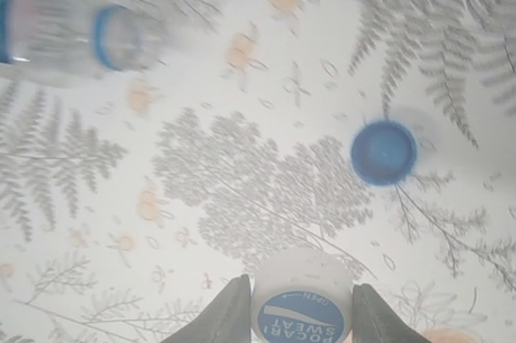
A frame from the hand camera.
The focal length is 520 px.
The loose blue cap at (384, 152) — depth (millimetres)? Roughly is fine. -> about 244 millimetres
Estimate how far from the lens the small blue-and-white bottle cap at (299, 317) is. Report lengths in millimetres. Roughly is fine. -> about 138 millimetres
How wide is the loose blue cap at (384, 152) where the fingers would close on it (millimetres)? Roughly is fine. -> about 31 millimetres
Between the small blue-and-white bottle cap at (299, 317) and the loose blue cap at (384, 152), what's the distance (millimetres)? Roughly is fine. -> about 128 millimetres
